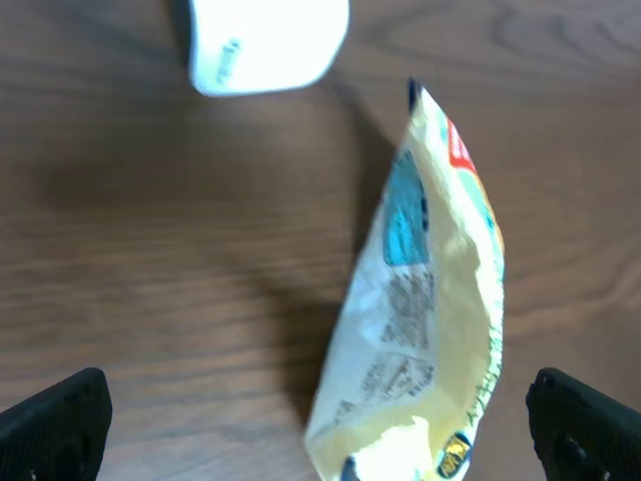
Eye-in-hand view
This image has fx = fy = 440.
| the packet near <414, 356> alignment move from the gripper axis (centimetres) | right 4.5, down 6.1 |
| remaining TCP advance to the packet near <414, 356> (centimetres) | 8.3 |
